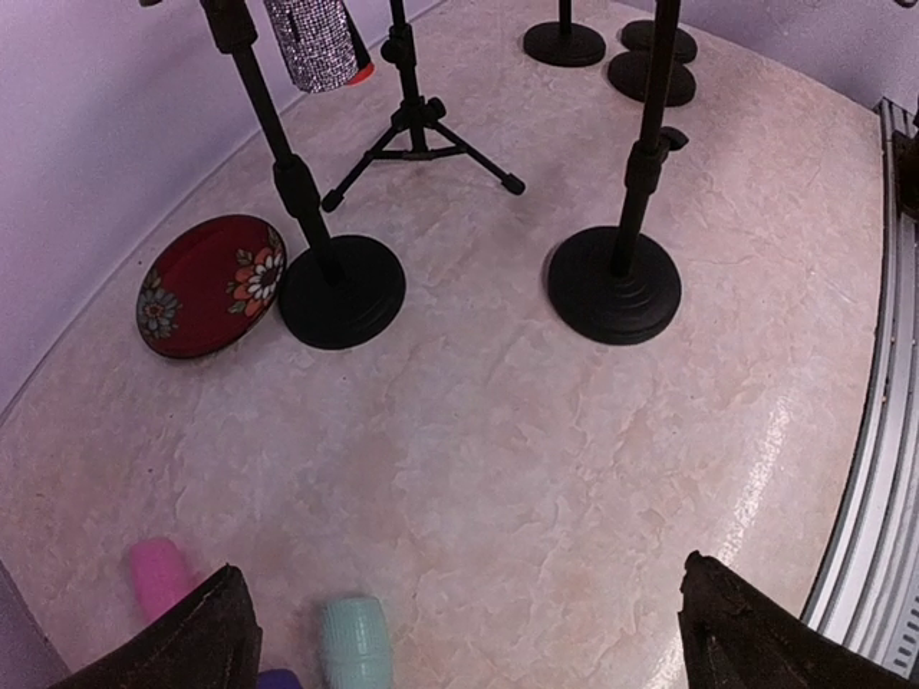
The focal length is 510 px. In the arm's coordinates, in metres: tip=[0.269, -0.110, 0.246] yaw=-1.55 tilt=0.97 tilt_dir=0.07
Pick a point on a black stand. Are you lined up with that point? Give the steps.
Black stand: at (613, 287)
Where the gripper would land if lowered straight down: (493, 601)
Gap right in the image ~ 0.105 m
Gap up in the image ~ 0.227 m
Image right, in the arm's axes = (cos(yaw), sin(yaw)) = (cos(-1.55), sin(-1.55)) = (0.021, -1.000)
Image up, in the arm's axes = (-sin(yaw), cos(yaw)) = (1.000, 0.021)
Move = gap right * image right + gap up * image up = 0.105 * (0.021, -1.000) + 0.227 * (1.000, 0.021) = (0.229, -0.100) m
Goal = tip + move = (0.269, -0.110) + (0.229, -0.100) = (0.498, -0.210) m
Distance to move = sqrt(0.229**2 + (-0.100)**2) = 0.250 m
Lined up (within 0.02 m)? 0.250 >= 0.02, so no
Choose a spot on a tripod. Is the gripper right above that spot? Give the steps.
Tripod: at (417, 115)
Where the gripper would land if lowered straight down: (493, 601)
Gap right in the image ~ -0.051 m
Gap up in the image ~ 0.394 m
Image right, in the arm's axes = (cos(yaw), sin(yaw)) = (cos(-1.55), sin(-1.55)) = (0.021, -1.000)
Image up, in the arm's axes = (-sin(yaw), cos(yaw)) = (1.000, 0.021)
Move = gap right * image right + gap up * image up = -0.051 * (0.021, -1.000) + 0.394 * (1.000, 0.021) = (0.393, 0.059) m
Goal = tip + move = (0.269, -0.110) + (0.393, 0.059) = (0.662, -0.051) m
Distance to move = sqrt(0.393**2 + 0.059**2) = 0.397 m
Lined up (within 0.02 m)? 0.397 >= 0.02, so no
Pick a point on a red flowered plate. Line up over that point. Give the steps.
Red flowered plate: at (208, 287)
Where the gripper would land if lowered straight down: (493, 601)
Gap right in the image ~ -0.254 m
Gap up in the image ~ 0.259 m
Image right, in the arm's axes = (cos(yaw), sin(yaw)) = (cos(-1.55), sin(-1.55)) = (0.021, -1.000)
Image up, in the arm's axes = (-sin(yaw), cos(yaw)) = (1.000, 0.021)
Move = gap right * image right + gap up * image up = -0.254 * (0.021, -1.000) + 0.259 * (1.000, 0.021) = (0.254, 0.259) m
Goal = tip + move = (0.269, -0.110) + (0.254, 0.259) = (0.523, 0.149) m
Distance to move = sqrt(0.254**2 + 0.259**2) = 0.363 m
Lined up already (within 0.02 m)? 0.363 >= 0.02, so no
